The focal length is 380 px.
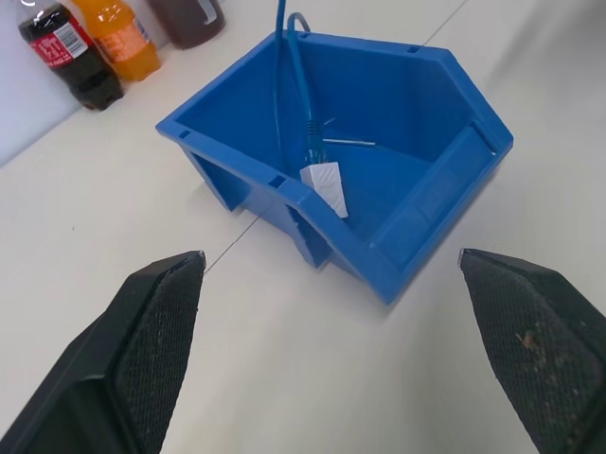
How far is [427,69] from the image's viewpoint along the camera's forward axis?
21.0cm

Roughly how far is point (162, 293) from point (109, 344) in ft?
0.050

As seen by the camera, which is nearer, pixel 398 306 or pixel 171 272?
pixel 171 272

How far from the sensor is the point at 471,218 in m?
0.220

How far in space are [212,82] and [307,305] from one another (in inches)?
6.59

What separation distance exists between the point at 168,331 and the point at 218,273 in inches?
7.48

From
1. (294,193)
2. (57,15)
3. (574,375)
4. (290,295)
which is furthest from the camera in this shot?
(57,15)

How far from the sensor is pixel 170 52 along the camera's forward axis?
0.554 metres

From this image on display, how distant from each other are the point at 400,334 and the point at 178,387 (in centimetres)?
13.9

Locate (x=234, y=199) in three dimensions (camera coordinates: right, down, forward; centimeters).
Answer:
(-5.3, -2.3, 28.8)

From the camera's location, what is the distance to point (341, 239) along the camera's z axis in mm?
172

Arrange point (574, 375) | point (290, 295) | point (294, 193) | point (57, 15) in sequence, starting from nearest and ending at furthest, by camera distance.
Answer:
point (574, 375) → point (294, 193) → point (290, 295) → point (57, 15)

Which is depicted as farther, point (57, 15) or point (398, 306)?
point (57, 15)

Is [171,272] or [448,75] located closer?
[171,272]

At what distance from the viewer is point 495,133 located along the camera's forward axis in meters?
0.209

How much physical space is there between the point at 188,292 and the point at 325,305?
0.140m

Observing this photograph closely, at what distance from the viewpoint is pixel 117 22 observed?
47.2 centimetres

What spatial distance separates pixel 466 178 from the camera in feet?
0.671

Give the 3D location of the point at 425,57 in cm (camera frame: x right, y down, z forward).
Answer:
(6.8, -9.6, 20.7)

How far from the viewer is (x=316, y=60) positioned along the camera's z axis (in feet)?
0.869

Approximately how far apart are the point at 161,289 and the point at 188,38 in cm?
55.4

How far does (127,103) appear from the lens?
0.501 metres

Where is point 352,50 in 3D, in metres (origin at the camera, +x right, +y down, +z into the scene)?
(0.032, -0.114, 0.238)
